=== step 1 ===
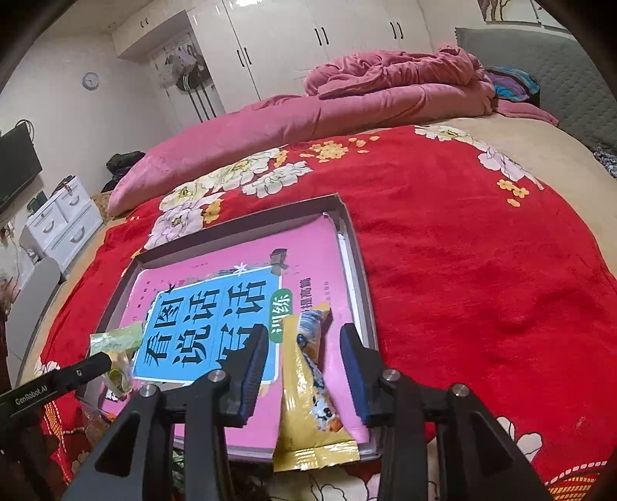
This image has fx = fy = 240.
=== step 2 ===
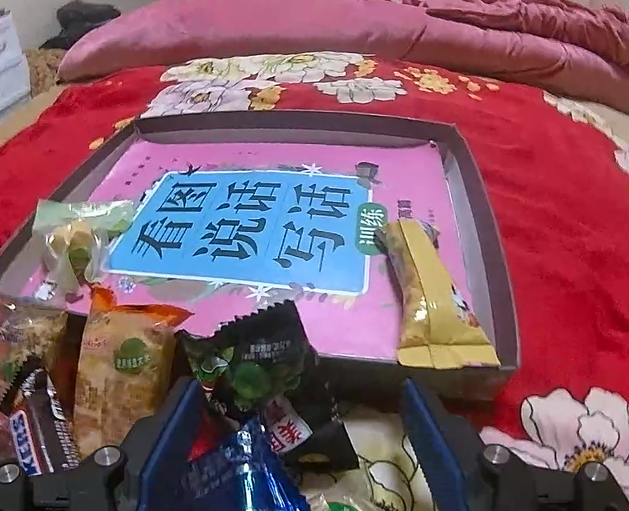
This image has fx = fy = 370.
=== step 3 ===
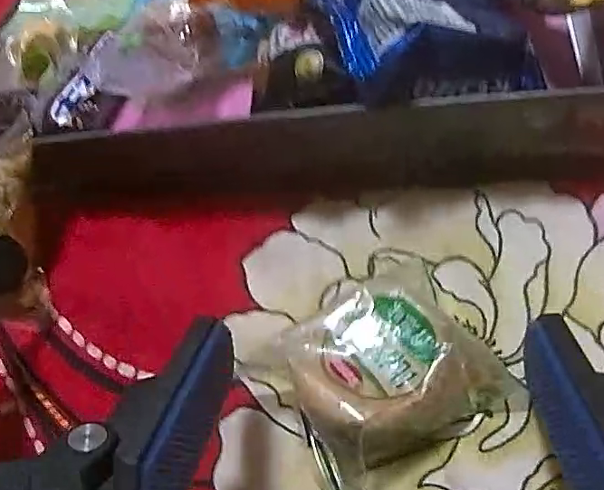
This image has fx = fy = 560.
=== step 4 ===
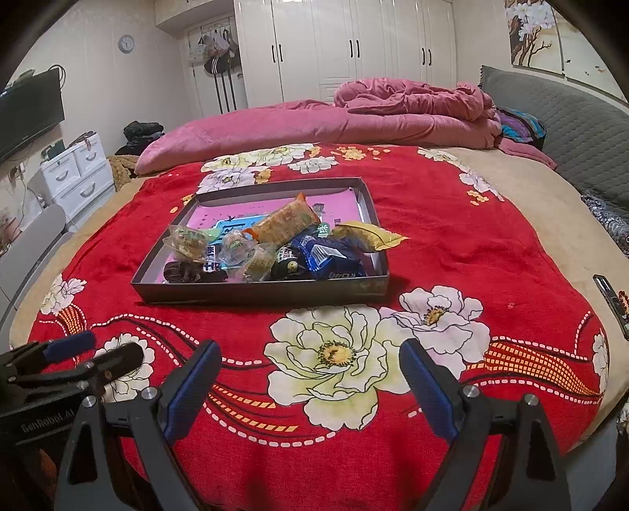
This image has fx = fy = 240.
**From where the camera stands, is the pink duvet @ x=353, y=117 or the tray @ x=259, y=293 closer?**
The tray

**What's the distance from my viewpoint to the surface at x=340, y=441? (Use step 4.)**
0.138 m

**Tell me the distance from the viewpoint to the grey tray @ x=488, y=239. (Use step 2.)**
0.190 m

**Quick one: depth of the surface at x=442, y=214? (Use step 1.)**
0.200 m

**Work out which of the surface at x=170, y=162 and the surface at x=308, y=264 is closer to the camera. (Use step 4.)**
The surface at x=308, y=264

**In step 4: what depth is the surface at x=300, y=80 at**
1.921 m

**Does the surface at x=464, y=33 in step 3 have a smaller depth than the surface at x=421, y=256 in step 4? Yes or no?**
Yes

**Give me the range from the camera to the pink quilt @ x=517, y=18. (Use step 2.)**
0.535 m

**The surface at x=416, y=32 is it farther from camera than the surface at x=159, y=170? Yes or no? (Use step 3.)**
No

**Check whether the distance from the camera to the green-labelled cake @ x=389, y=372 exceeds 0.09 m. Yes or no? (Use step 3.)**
Yes

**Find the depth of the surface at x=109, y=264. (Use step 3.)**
0.187 m

